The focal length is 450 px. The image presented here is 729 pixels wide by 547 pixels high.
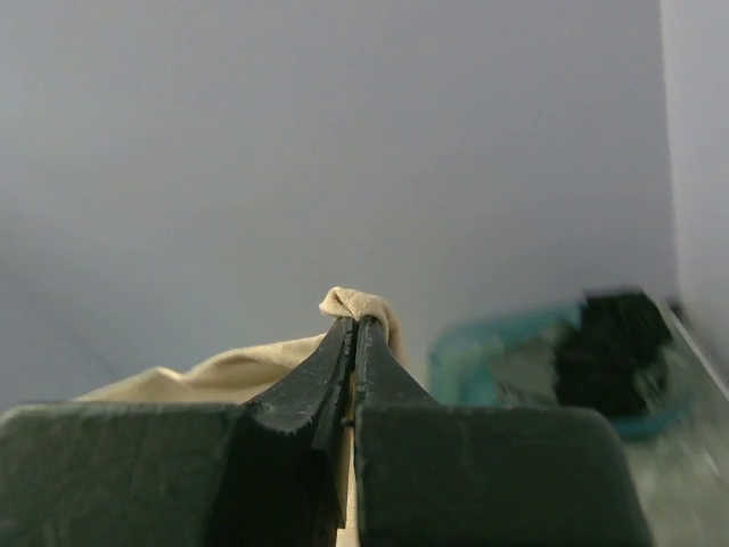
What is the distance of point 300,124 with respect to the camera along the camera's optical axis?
67.0 cm

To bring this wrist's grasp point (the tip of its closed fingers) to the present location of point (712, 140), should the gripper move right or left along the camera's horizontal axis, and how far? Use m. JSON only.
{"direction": "right", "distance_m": 0.404}

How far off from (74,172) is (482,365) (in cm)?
78.0

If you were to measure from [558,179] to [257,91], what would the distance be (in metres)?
0.466

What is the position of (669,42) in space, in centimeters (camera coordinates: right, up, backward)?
(36.7, 28.4, -55.0)

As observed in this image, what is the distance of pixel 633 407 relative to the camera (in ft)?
1.899

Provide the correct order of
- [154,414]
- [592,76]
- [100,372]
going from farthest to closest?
1. [100,372]
2. [592,76]
3. [154,414]

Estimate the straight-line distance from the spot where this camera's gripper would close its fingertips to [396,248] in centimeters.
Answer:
63.3

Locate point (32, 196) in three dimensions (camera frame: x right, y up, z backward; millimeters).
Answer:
(-606, 133, -788)

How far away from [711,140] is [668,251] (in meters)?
0.255

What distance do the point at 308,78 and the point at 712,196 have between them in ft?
1.818

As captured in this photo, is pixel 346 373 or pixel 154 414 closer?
pixel 154 414

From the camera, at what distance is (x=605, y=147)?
0.644m

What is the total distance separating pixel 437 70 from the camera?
1.997ft

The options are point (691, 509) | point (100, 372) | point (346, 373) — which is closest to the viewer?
point (346, 373)

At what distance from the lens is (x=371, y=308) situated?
14.1cm

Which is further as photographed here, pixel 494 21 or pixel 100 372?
pixel 100 372

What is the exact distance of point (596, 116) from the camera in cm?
62.1

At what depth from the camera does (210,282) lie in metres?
0.863

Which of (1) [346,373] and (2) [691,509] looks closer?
(1) [346,373]

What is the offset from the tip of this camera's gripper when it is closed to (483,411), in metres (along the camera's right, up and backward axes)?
(0.014, 0.008, 0.116)

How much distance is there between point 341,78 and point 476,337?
481 millimetres

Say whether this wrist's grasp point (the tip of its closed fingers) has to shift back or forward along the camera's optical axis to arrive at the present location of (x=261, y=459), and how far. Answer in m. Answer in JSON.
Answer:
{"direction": "back", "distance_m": 0.108}

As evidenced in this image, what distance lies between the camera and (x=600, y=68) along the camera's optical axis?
0.587m

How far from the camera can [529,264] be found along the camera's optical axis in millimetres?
771

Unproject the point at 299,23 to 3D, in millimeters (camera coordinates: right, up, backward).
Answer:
(-99, 329, -591)

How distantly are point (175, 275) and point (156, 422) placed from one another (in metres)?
0.905
